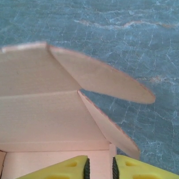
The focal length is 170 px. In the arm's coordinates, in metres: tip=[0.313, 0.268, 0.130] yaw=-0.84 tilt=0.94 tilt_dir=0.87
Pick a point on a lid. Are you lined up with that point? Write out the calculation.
Lid: pixel (24, 95)
Going straight down, the gripper lands at: (120, 174)
Gap right in the image: about -0.037 m
Gap up in the image: about 0.032 m
Image right, in the arm's axes = (cos(yaw), sin(yaw)) = (cos(-0.84), sin(-0.84)) = (0.667, -0.745)
Image up, in the arm's axes = (-sin(yaw), cos(yaw)) = (0.745, 0.667)
Move = gap right * image right + gap up * image up = -0.037 * (0.667, -0.745) + 0.032 * (0.745, 0.667) = (-0.001, 0.049) m
New position = tip + move = (0.313, 0.268) + (-0.001, 0.049) = (0.312, 0.317) m
Distance to move = sqrt((-0.001)^2 + 0.049^2) = 0.049 m
Lined up (within 0.02 m)? 0.049 >= 0.02, so no
